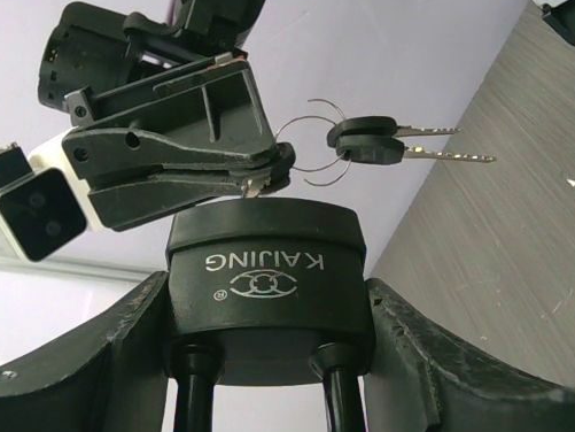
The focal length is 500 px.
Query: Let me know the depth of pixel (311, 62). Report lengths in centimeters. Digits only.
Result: 80.0
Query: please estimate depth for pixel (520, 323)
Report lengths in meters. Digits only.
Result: 0.653
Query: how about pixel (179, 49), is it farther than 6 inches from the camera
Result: Yes
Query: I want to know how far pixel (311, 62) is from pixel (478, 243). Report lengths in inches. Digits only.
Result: 15.1
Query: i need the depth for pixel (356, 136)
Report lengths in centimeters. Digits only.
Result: 20.6
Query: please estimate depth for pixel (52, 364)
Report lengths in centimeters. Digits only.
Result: 7.8
